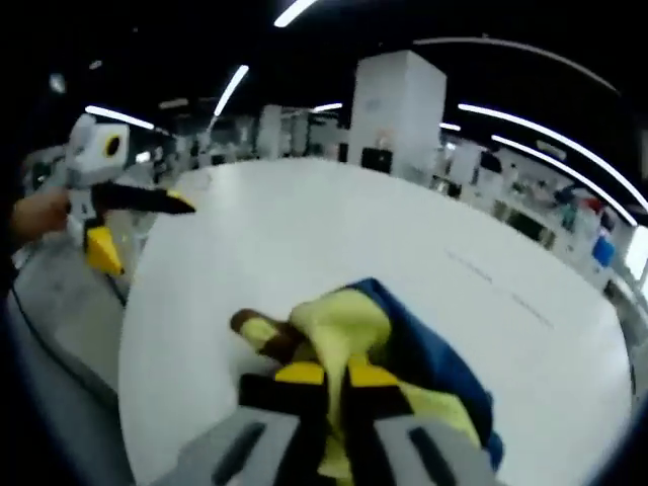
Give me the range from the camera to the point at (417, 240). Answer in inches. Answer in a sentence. Measured from the camera, the point at (417, 240) is 17.1 in away.
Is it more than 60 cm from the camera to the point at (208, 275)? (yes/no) no
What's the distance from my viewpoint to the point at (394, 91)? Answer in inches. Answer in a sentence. The depth of the point at (394, 91) is 79.0 in.
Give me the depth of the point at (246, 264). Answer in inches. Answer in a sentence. The depth of the point at (246, 264) is 12.1 in.
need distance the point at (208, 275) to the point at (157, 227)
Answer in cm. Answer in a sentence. The Euclidean distance from the point at (208, 275) to the point at (157, 227) measures 31.5 cm.
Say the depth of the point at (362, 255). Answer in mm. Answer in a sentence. In camera coordinates, the point at (362, 255) has a depth of 360 mm.
